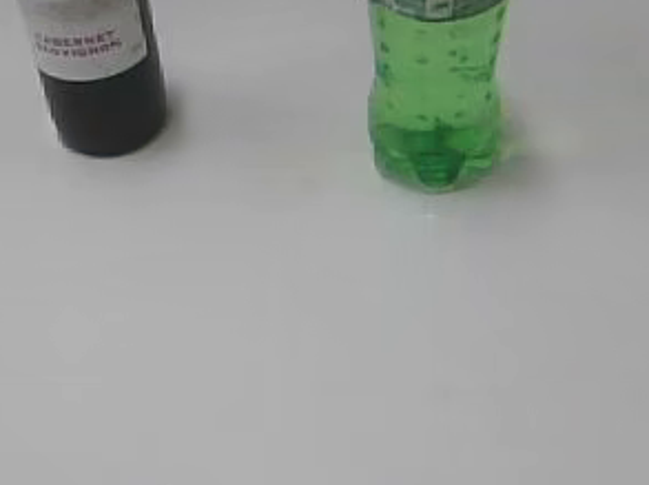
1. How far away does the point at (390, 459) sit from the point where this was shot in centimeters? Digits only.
41.7
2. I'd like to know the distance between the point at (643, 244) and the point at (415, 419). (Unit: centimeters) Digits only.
14.4
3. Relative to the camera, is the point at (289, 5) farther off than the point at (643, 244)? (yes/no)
Yes.
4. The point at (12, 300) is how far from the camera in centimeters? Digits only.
48.4
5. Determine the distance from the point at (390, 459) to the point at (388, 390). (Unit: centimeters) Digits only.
3.4
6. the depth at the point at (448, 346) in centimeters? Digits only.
45.8
